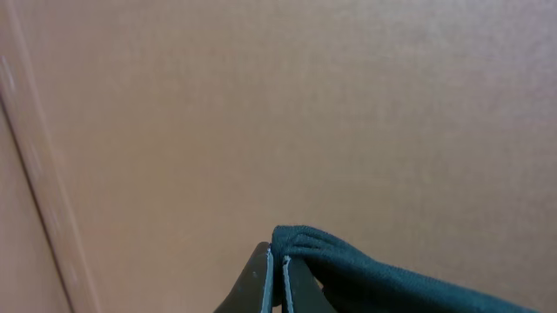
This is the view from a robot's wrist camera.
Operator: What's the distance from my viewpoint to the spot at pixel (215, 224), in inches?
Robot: 13.9 in
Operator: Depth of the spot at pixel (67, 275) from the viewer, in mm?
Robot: 492 mm
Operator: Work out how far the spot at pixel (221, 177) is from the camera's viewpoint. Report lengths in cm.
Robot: 32.7 cm
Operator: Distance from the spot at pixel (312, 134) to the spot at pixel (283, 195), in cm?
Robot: 7.8 cm
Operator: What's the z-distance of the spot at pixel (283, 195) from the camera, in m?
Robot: 0.315 m
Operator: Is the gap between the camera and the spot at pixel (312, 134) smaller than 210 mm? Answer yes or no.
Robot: no
